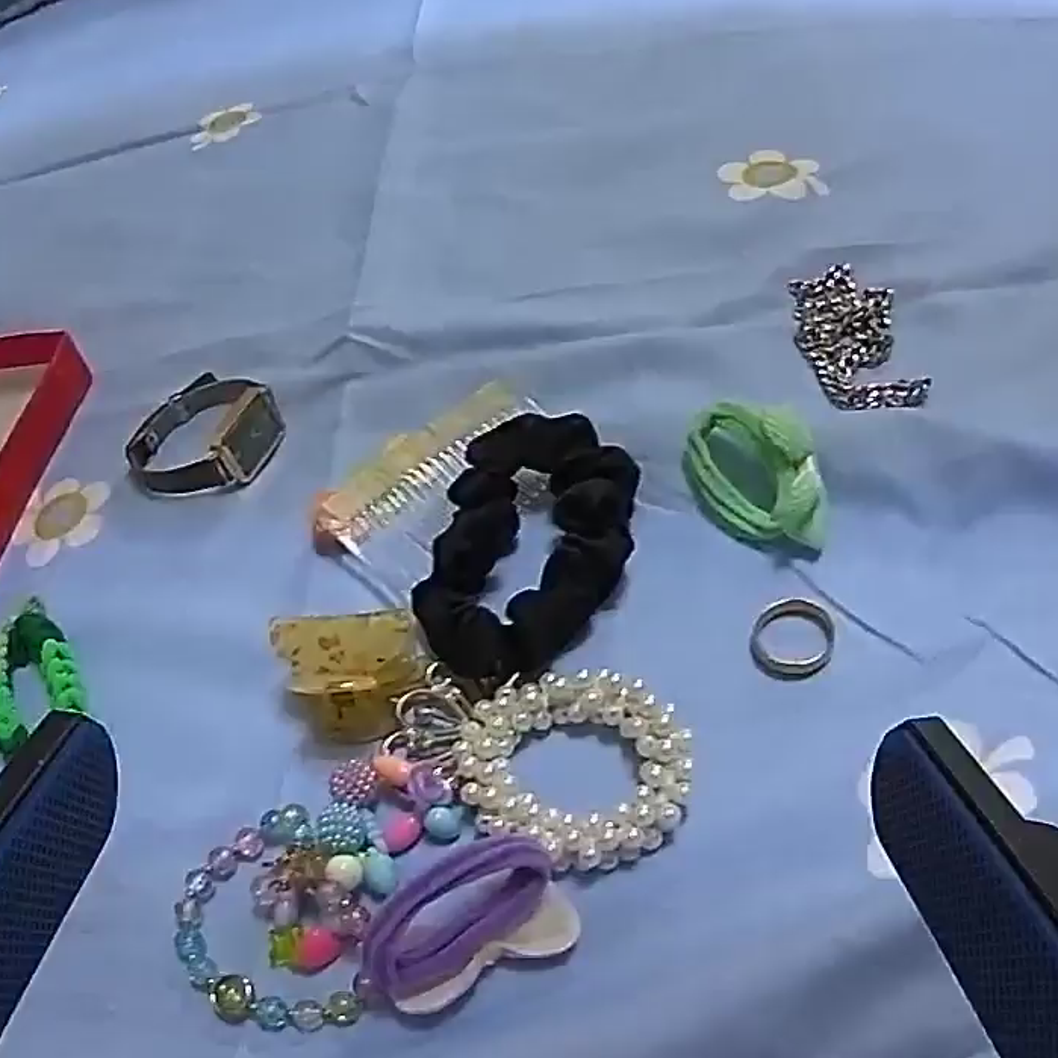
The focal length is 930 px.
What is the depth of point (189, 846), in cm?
23.9
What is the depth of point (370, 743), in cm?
25.5
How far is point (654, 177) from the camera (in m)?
0.414
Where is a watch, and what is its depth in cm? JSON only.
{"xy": [244, 436], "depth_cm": 34.0}
